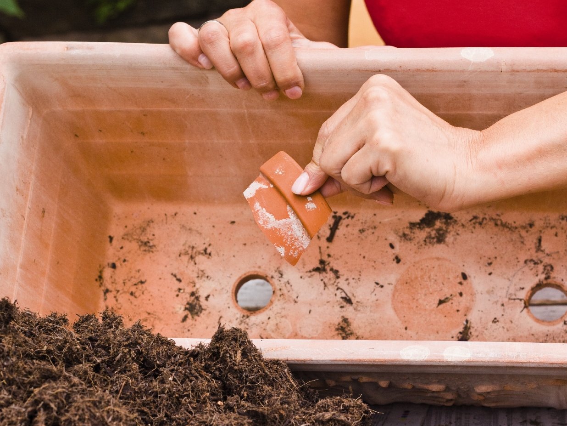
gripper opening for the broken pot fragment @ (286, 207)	1.8in
